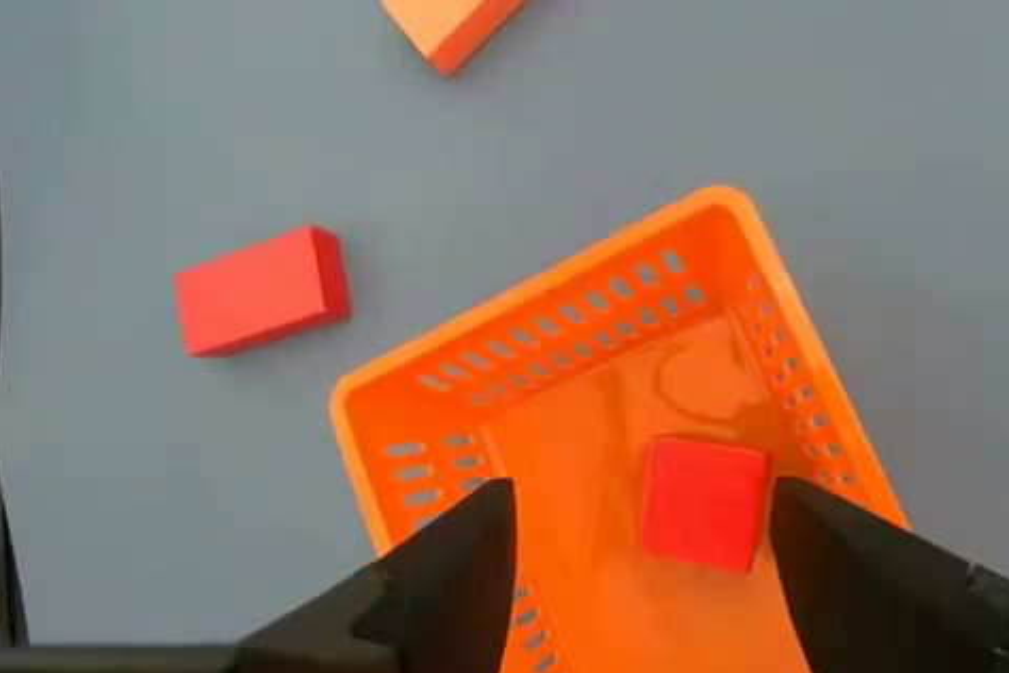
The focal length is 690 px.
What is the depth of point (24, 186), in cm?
28.3
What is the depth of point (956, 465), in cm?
17.5
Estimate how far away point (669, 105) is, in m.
0.204
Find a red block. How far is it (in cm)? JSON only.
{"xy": [260, 294], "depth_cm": 22.8}
